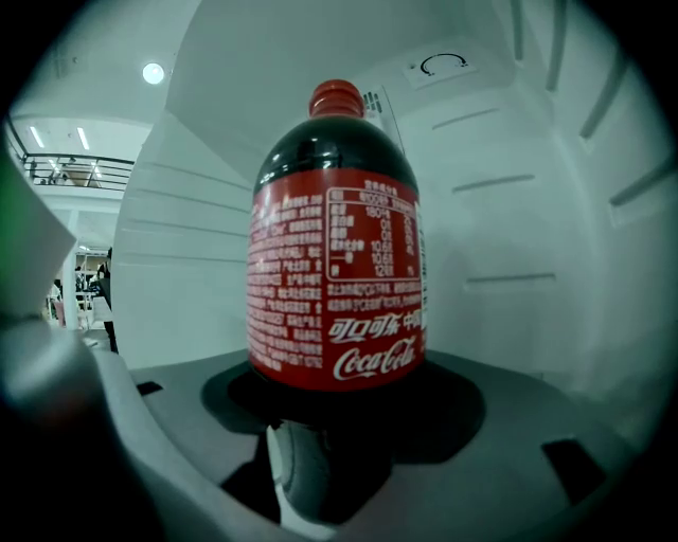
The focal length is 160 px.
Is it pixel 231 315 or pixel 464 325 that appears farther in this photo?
pixel 231 315

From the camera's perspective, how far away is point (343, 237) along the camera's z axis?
7.1cm

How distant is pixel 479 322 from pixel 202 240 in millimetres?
304

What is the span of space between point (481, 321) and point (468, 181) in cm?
9.4

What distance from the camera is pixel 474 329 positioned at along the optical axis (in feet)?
0.274

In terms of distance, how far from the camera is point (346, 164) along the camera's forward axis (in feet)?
0.242

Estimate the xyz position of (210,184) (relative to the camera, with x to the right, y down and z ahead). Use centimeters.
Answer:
(-19.0, -12.1, 18.2)

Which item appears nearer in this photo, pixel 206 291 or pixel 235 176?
pixel 206 291

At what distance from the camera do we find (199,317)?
170 millimetres

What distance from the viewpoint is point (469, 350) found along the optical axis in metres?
0.084

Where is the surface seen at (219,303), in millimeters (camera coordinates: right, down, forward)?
(-170, 52, 194)

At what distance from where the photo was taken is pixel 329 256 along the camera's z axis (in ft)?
0.229

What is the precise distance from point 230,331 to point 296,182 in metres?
0.234

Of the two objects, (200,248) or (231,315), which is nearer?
(200,248)

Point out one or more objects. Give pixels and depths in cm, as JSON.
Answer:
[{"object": "cola bottle", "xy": [336, 285], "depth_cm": 6.8}]

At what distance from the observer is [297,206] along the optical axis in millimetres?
74

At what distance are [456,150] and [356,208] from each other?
0.318 ft

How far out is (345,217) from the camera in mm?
72
